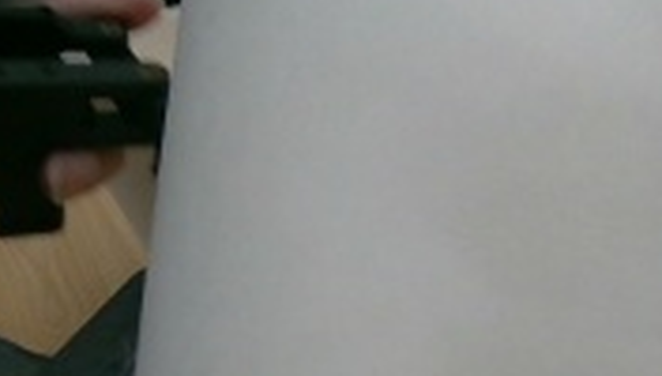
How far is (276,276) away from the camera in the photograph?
69 mm

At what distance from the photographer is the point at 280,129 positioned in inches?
2.94

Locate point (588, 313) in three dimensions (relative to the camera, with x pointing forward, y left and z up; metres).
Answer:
(0.060, -0.020, -0.010)

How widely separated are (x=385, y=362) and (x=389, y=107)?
0.022m

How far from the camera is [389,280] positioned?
65mm

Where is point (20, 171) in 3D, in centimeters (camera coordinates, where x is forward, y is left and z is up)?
(20.1, 7.0, 0.3)

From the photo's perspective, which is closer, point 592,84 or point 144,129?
point 592,84

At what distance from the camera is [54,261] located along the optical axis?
411 mm

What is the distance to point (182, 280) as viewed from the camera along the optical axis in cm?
7.6

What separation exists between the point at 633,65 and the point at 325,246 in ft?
0.098

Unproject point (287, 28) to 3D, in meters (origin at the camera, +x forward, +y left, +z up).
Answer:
(0.078, 0.004, 0.015)

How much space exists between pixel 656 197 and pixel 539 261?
11 millimetres

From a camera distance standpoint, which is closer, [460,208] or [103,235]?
[460,208]

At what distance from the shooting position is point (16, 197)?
0.675ft

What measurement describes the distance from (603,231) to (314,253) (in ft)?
0.077

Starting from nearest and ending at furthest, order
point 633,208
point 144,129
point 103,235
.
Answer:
point 633,208 → point 144,129 → point 103,235

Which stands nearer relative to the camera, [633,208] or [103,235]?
[633,208]

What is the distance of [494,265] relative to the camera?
0.207 ft

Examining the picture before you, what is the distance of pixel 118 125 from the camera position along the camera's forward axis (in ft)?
0.682

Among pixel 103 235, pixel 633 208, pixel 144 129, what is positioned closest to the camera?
pixel 633 208

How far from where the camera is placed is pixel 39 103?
7.61 inches

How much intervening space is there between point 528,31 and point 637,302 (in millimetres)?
25
